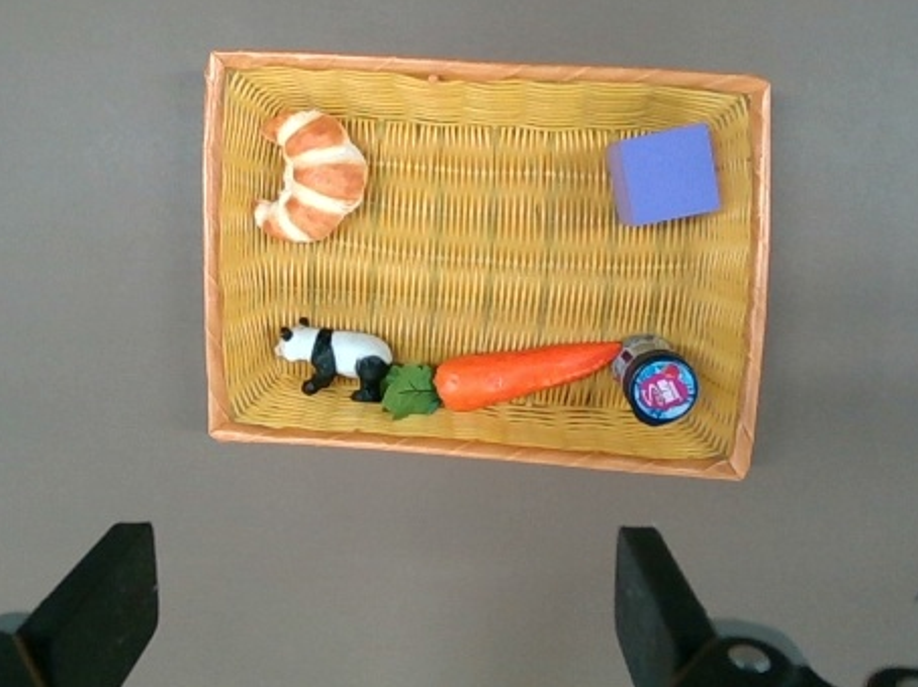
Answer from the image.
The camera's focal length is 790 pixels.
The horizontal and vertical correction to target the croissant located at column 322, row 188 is 7.3 cm to the left and 9.1 cm up.
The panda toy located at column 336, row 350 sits 60.2 cm from the camera.
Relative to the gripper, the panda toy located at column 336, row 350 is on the left.
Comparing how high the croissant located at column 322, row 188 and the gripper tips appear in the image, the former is higher.
